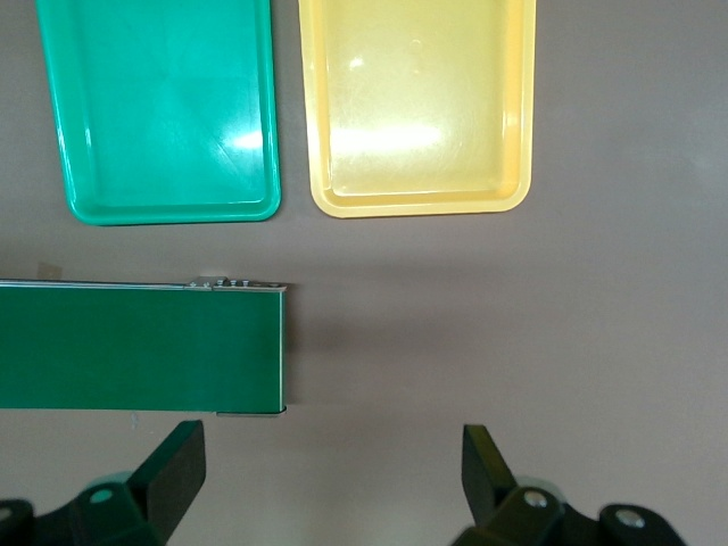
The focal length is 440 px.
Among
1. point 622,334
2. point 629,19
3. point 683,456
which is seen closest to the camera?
point 629,19

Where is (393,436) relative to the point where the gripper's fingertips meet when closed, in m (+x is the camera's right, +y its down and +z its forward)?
(0.047, 0.165, 0.448)

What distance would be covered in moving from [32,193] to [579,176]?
0.681 m

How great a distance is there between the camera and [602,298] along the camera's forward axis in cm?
58.4

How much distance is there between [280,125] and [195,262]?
0.662ft

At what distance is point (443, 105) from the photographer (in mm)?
533

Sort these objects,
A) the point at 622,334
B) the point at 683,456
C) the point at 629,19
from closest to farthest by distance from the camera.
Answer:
the point at 629,19, the point at 622,334, the point at 683,456

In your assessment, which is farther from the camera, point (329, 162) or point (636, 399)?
point (636, 399)

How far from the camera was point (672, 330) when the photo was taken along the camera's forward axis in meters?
0.596

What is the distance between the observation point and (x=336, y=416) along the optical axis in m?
0.604

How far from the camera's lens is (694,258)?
22.74 inches

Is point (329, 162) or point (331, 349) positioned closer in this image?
point (329, 162)

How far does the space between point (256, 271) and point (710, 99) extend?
1.986ft

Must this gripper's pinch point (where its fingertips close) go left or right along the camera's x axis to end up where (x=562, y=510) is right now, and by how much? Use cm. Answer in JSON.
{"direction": "right", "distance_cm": 5.6}

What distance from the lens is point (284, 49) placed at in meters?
0.514

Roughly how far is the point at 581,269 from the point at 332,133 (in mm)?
365

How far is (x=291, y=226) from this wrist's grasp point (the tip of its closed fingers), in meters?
0.416

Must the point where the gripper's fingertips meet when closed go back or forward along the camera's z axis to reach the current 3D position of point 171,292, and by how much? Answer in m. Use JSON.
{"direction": "forward", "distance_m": 0.331}

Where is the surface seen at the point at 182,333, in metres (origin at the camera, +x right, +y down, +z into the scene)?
(-0.212, 0.068, 0.505)

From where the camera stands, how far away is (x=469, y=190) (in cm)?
55.5

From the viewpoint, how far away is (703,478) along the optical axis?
64.0 centimetres

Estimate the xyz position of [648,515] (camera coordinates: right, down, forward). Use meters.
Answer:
(0.062, 0.053, 0.095)

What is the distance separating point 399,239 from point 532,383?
10.76 inches

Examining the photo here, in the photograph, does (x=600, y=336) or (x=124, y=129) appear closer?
(x=124, y=129)

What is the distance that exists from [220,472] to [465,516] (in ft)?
1.182

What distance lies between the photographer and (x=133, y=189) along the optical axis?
1.770 ft

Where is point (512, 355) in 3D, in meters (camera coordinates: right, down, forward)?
(0.197, 0.109, 0.595)
